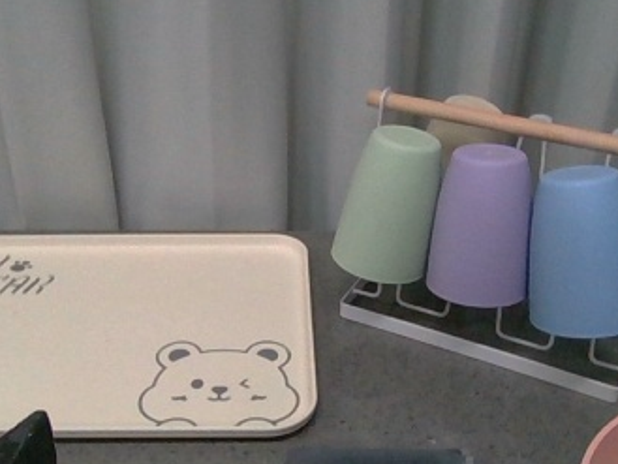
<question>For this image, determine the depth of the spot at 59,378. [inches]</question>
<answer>Its depth is about 22.2 in.</answer>
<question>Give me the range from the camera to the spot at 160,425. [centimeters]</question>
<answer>I'd say 51.5 cm.</answer>
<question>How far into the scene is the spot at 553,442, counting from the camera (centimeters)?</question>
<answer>Close to 51.4 cm.</answer>
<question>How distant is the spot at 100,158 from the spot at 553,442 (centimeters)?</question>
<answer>About 48.2 cm apart.</answer>
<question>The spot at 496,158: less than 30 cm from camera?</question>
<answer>nope</answer>
